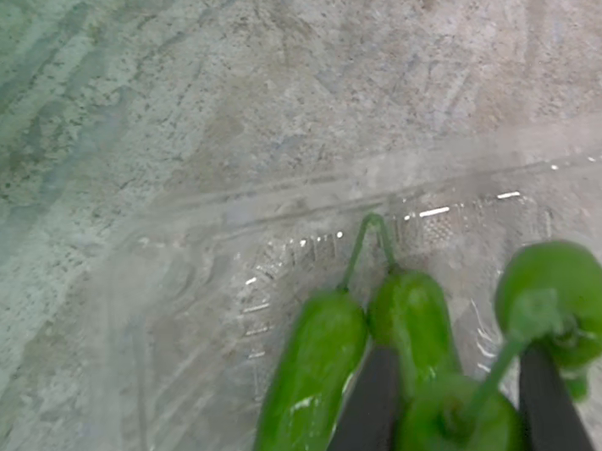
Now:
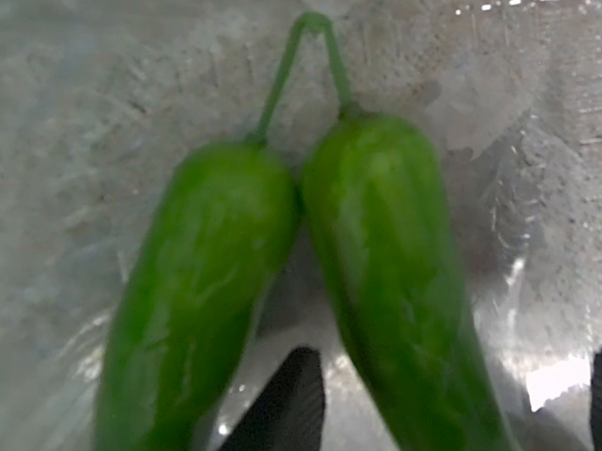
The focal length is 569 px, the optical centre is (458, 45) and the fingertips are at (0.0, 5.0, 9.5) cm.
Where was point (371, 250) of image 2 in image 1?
[411, 345]
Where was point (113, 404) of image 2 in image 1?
out of view
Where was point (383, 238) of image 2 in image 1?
[418, 338]
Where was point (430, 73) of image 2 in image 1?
[436, 245]
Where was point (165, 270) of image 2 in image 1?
[301, 360]
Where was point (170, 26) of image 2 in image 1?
[291, 227]
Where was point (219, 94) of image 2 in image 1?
[315, 265]
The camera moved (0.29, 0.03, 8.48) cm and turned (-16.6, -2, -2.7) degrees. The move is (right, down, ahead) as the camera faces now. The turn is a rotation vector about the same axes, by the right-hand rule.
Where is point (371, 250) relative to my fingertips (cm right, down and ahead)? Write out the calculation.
Same point in image 1: (411, 345)
Lens distortion: small, but non-square pixels can throw off triangulation
Depth ~ 8.2 cm
Right of the camera ~ -1.3 cm
Down from the camera ~ 2.8 cm
From the fingertips = (right, down, depth) - fingertips = (-1.3, 2.8, 8.2) - (0.0, 5.0, 9.5) = (-1.3, -2.2, -1.3) cm
Is that point where the fingertips would close? no
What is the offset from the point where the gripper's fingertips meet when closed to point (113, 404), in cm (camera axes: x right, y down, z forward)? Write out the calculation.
Same point in image 1: out of view, so can't triangulate
Depth ~ 8.1 cm
Right of the camera ~ -4.9 cm
Down from the camera ~ 4.8 cm
From the fingertips = (right, down, depth) - fingertips = (-4.9, 4.8, 8.1) - (0.0, 5.0, 9.5) = (-4.9, -0.2, -1.4) cm
Is that point where the fingertips would close? maybe
